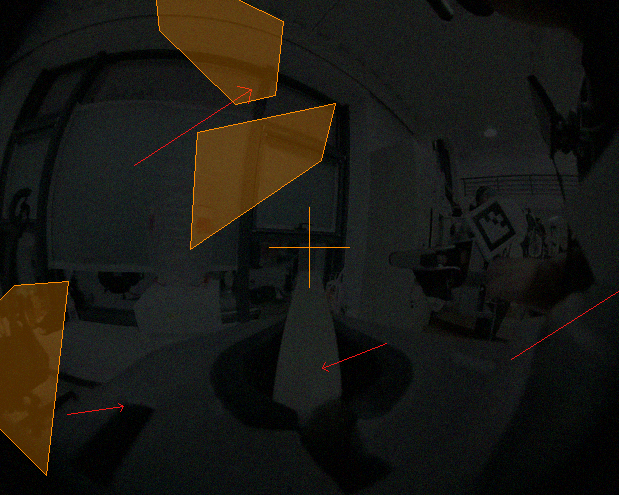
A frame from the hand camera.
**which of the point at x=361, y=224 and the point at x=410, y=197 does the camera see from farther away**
the point at x=361, y=224

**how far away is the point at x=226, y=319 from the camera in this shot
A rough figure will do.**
about 1.02m

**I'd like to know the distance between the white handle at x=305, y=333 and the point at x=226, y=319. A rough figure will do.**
about 1.23m

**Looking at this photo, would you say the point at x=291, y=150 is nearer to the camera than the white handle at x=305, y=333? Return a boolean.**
false

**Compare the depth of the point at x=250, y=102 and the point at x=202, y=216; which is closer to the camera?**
the point at x=202, y=216

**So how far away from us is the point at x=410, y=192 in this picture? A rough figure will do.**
about 0.94m

